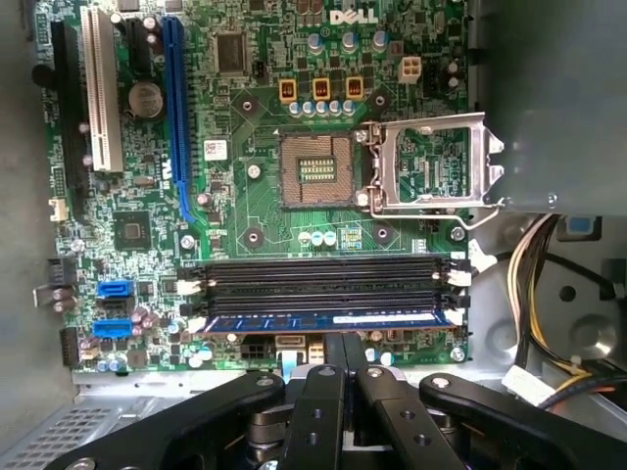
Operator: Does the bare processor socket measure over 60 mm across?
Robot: no
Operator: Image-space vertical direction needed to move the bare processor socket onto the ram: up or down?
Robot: down
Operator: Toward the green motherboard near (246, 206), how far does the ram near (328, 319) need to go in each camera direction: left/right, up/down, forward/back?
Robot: 47 mm left; 63 mm up; 12 mm forward
